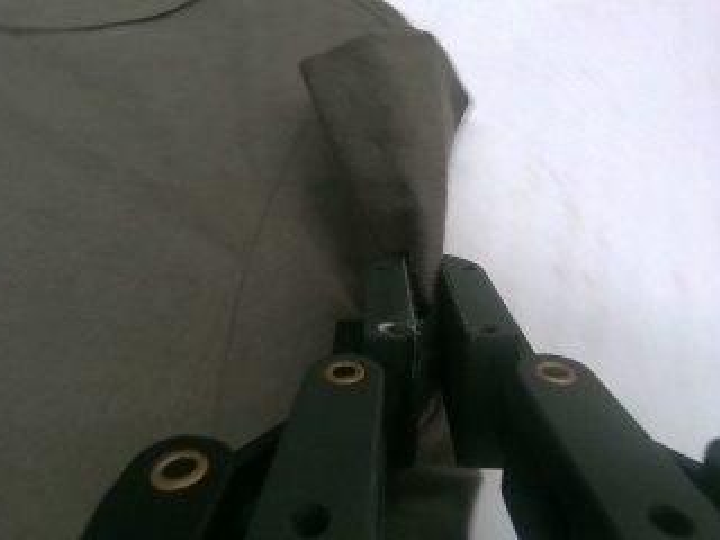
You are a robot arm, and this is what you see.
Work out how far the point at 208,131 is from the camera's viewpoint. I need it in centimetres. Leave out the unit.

13.1

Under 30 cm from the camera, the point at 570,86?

yes

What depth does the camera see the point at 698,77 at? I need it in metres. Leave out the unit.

0.152

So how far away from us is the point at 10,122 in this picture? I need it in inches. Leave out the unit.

5.1

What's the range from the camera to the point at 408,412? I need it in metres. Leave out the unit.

0.076

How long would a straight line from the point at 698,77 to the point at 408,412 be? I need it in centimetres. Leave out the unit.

15.2

